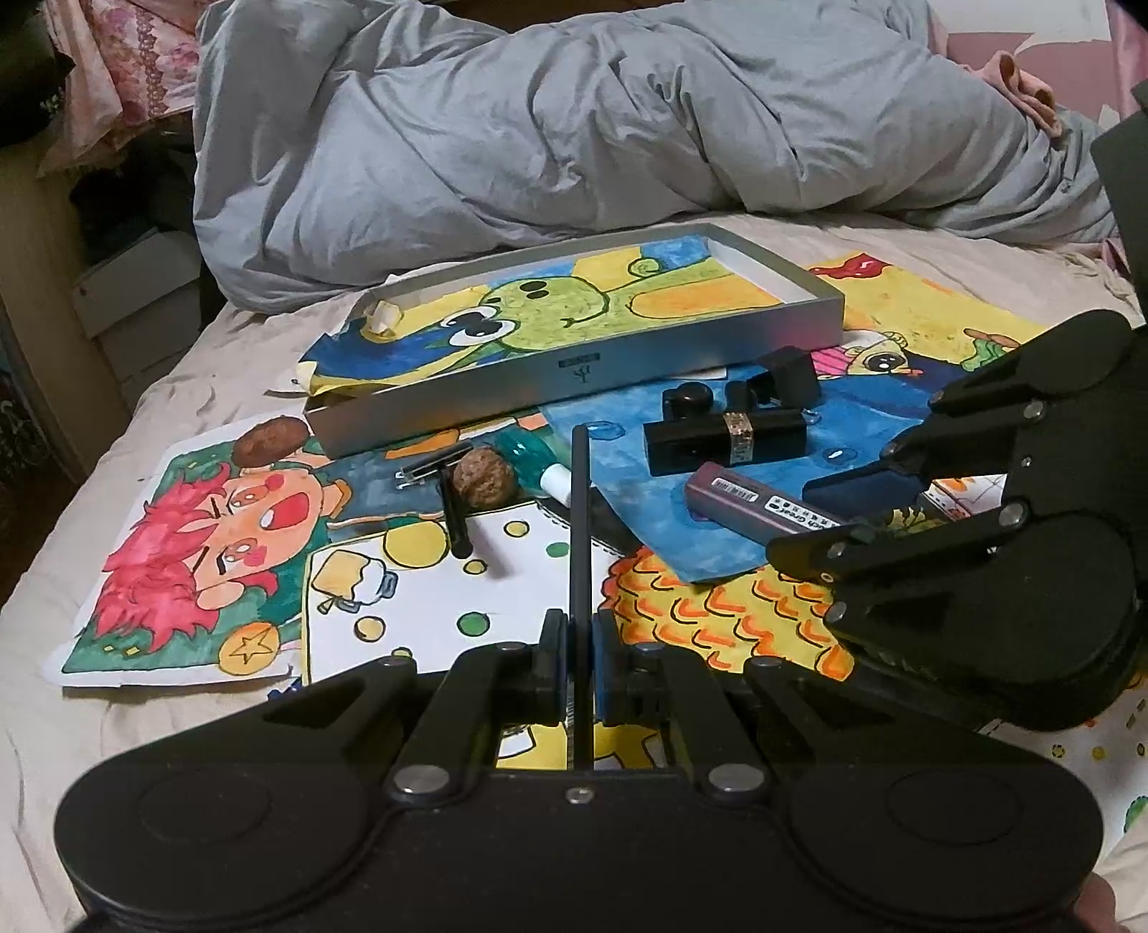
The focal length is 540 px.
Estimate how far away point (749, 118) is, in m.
0.511
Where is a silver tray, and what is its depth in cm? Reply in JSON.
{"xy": [575, 370], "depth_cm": 30.5}
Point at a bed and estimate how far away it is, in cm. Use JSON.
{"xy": [216, 345], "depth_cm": 58.9}
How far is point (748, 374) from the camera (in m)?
0.315
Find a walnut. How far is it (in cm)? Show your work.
Pixel: (486, 486)
Edge pixels: (466, 453), (502, 506)
Size in pixels = sqrt((502 - 466)^2 + (506 - 453)^2) = 64 px
True size: about 3.0 cm
Depth = focal length * true size / size in pixels = 540 * 3.0 / 64 = 25.3 cm
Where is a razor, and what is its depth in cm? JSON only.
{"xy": [447, 496], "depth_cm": 23.8}
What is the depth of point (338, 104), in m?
0.601
